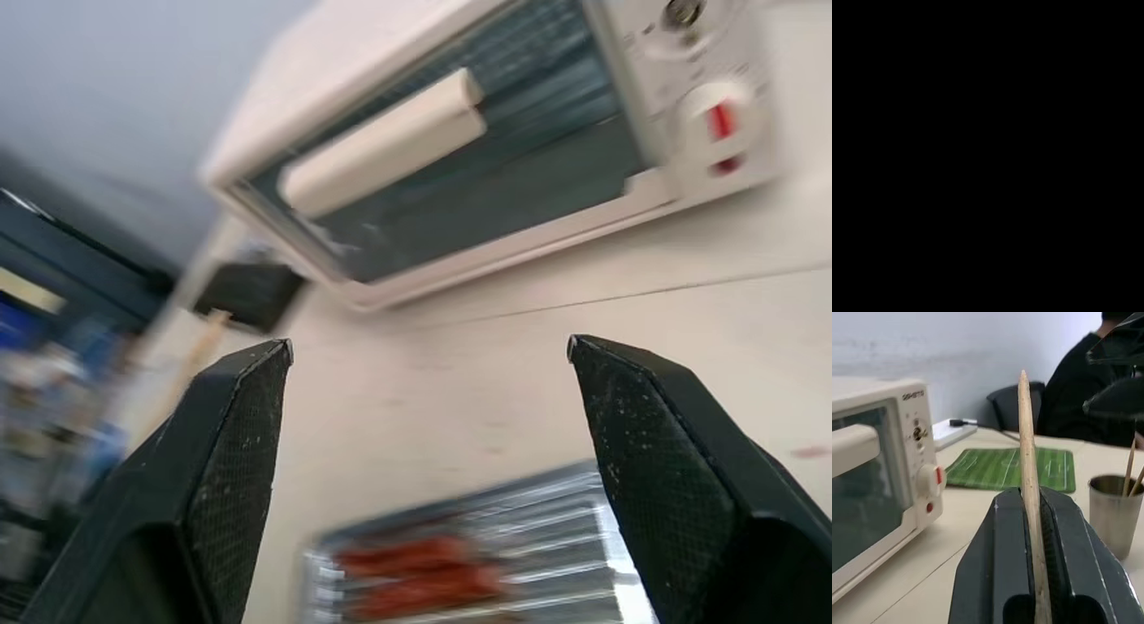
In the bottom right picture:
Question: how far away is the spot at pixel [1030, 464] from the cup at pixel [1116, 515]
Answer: 27.5cm.

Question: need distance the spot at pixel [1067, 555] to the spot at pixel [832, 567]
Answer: 26.5cm.

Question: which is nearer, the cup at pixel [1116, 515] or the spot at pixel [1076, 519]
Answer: The spot at pixel [1076, 519].

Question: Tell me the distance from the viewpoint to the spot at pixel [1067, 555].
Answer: 6.3cm.

